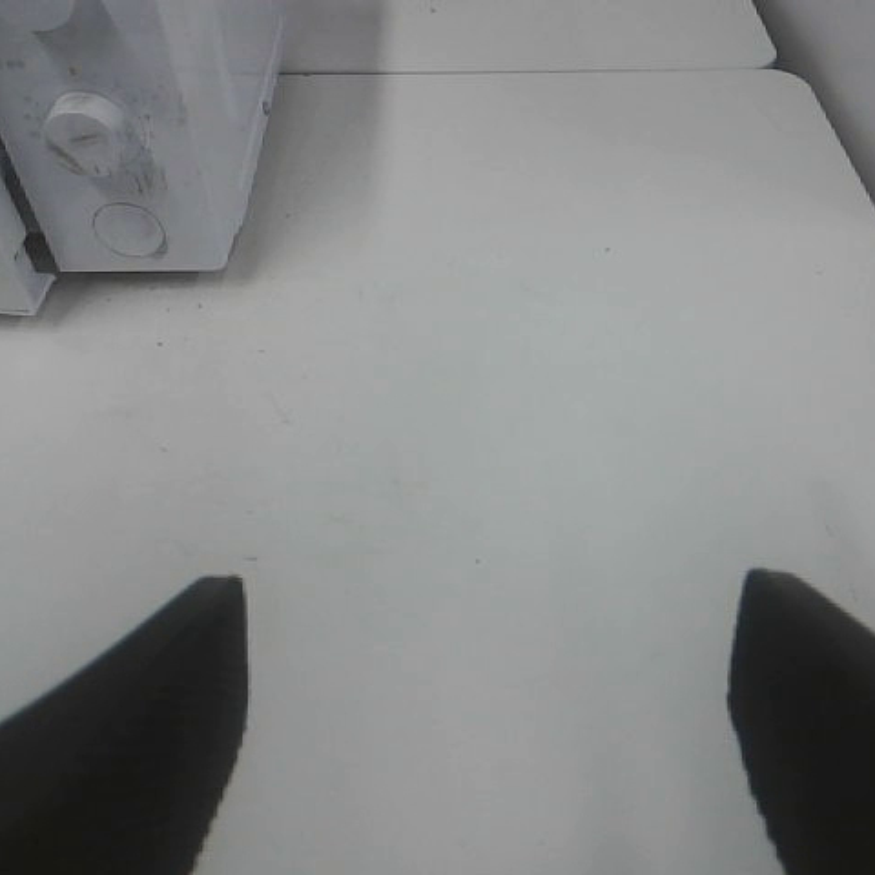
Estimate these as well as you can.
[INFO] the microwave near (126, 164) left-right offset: 6.9 in to the left.
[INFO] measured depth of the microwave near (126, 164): 18.2 in.
